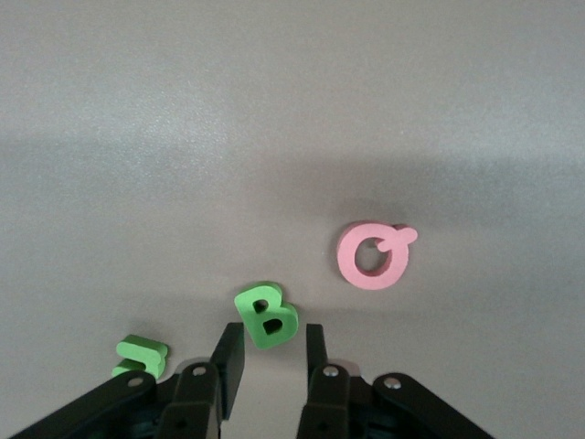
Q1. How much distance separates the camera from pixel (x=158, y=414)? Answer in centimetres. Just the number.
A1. 10.5

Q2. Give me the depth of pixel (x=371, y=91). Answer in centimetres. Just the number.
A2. 16.0

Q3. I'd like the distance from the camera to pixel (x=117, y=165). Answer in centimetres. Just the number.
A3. 17.1

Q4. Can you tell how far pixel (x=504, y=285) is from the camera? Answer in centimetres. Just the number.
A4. 17.3

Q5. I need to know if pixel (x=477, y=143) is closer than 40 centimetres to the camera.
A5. yep

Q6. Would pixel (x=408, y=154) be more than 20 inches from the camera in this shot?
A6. nope

